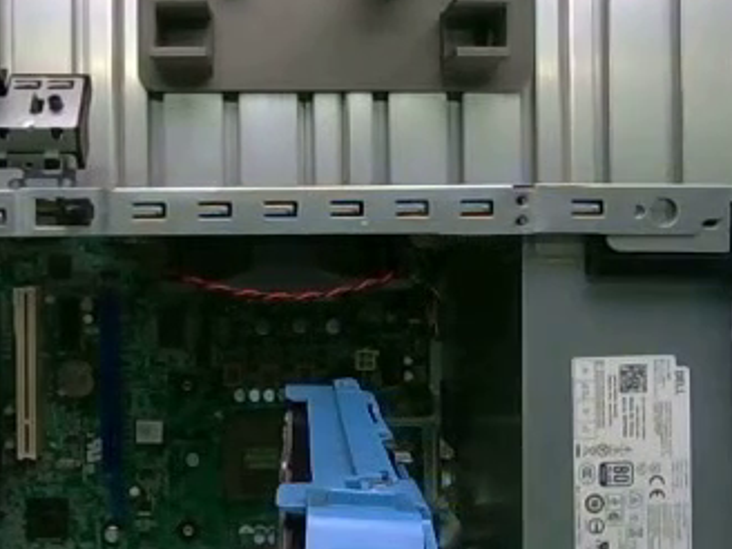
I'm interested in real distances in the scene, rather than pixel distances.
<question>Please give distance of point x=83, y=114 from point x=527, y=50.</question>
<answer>247 mm.</answer>
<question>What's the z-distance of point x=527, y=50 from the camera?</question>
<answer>472 mm.</answer>
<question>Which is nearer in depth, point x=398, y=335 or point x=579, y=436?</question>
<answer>Point x=579, y=436.</answer>
